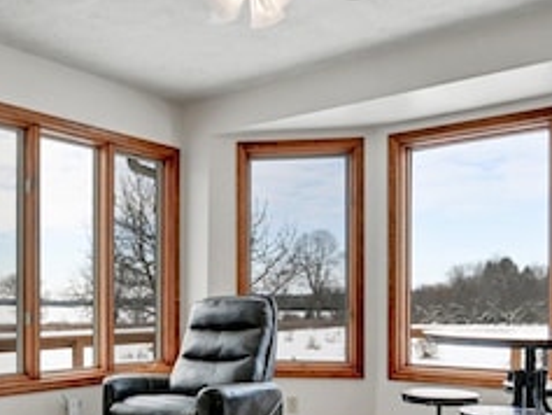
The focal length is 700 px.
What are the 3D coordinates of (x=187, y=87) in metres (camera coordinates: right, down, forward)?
(-0.66, -0.84, 5.18)

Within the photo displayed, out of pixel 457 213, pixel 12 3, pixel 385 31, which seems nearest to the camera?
pixel 12 3

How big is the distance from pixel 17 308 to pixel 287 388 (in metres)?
2.09

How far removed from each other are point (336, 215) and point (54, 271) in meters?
2.13

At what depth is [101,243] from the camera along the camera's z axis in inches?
189

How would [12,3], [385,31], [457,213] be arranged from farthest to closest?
1. [457,213]
2. [385,31]
3. [12,3]

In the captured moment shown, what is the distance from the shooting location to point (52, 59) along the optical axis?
174 inches

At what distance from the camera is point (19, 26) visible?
3864 millimetres

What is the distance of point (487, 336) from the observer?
328 centimetres

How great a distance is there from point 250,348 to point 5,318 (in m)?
1.51

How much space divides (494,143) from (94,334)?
2960 millimetres

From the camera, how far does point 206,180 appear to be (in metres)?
5.37

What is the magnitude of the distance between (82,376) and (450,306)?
255 cm

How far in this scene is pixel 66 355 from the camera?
14.6ft

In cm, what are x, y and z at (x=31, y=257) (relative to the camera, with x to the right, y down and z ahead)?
(-152, 30, 418)

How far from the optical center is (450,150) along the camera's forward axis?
17.3 feet

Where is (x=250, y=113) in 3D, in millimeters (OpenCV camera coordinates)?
(-217, -658, 5261)

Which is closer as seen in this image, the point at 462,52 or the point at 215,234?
the point at 462,52

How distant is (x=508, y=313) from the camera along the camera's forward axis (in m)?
4.94

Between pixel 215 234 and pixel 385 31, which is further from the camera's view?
pixel 215 234

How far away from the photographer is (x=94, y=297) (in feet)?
15.5

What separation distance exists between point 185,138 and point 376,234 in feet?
5.22
